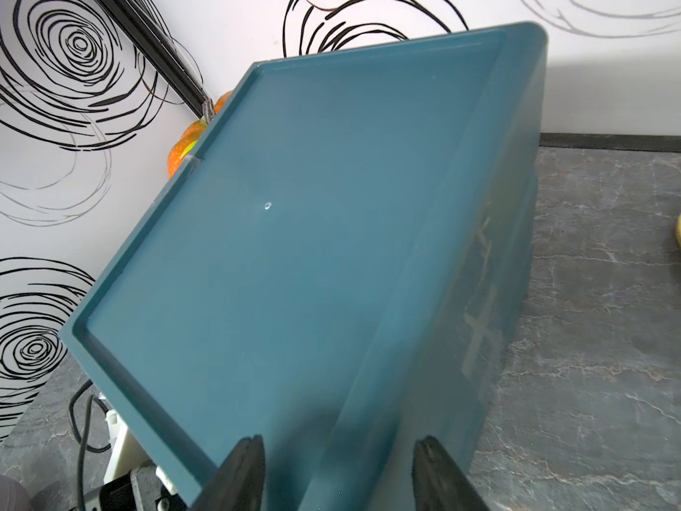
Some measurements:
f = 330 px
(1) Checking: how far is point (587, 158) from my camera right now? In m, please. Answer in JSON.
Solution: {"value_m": 0.342}
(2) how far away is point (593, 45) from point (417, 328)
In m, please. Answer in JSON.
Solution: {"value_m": 0.370}
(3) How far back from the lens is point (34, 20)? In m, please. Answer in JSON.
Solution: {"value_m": 0.516}
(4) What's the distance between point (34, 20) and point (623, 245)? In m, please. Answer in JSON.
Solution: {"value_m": 0.828}
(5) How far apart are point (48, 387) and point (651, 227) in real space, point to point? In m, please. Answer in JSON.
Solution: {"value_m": 0.846}
